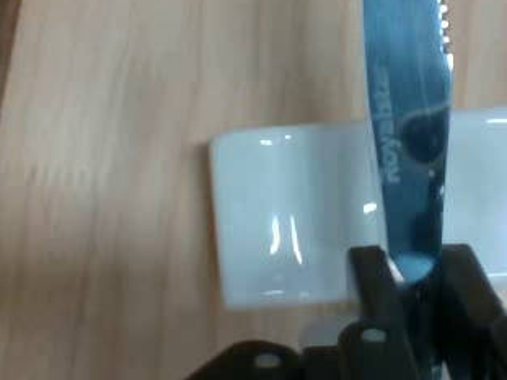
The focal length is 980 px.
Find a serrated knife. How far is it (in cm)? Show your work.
Location: (403, 54)
Edges: (365, 38), (446, 33)
Apparent span = sqrt((446 - 365)^2 + (38 - 33)^2) = 81 px
Actual span: about 1.4 cm
Distance = focal length * actual span / apparent span = 980 * 1.4 / 81 = 16.9 cm
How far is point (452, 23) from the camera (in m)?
0.249
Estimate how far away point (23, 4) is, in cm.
26.5
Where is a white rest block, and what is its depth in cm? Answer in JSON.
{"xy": [282, 209], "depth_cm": 22.5}
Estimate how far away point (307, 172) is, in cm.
22.6
